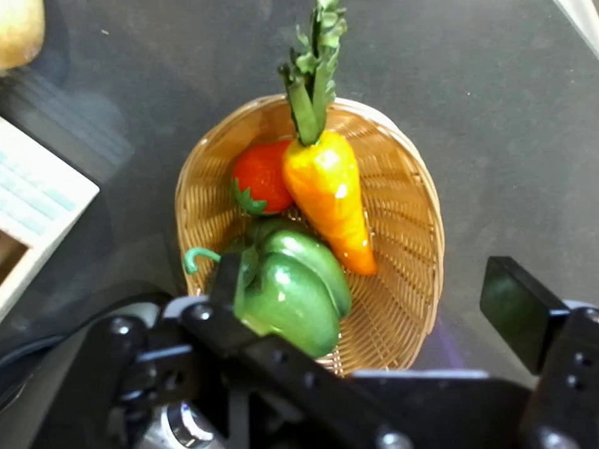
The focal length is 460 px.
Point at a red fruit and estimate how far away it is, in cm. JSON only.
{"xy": [262, 178], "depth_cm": 26.9}
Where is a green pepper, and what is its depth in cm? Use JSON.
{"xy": [293, 287], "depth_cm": 26.4}
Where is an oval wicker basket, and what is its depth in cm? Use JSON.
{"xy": [425, 188], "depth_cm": 26.2}
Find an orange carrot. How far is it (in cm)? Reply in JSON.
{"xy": [332, 196], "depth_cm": 24.7}
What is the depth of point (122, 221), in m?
0.336
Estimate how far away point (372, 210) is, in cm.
32.3
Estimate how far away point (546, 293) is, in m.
0.131
